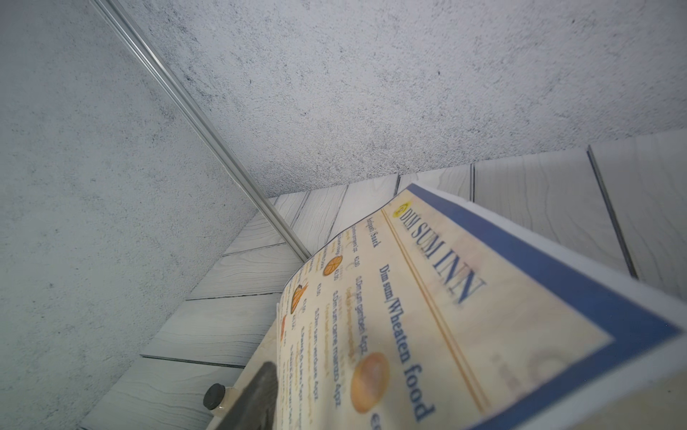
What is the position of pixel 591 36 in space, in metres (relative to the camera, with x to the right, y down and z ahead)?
(0.244, -0.173, 0.233)

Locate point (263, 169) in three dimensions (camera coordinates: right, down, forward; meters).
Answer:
(-0.203, -0.147, 0.645)

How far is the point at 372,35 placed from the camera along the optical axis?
32.7cm

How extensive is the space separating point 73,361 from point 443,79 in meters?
0.757

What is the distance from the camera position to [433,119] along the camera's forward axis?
0.363 meters

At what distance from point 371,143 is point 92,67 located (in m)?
0.554

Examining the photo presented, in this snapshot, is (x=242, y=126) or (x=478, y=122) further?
(x=242, y=126)

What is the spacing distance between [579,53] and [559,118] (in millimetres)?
64

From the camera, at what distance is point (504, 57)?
0.275 m

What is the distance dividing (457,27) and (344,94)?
0.180 m

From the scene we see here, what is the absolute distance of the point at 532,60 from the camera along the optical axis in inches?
10.44

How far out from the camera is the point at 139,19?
48.2 centimetres

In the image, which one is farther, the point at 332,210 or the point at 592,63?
the point at 332,210

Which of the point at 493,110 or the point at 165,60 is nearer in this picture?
the point at 493,110

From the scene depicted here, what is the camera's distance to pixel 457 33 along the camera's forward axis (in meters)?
0.282

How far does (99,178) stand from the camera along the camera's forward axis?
1.529ft

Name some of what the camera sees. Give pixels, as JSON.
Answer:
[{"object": "sheet", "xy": [446, 316]}]

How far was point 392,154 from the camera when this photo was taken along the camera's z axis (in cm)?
44.2
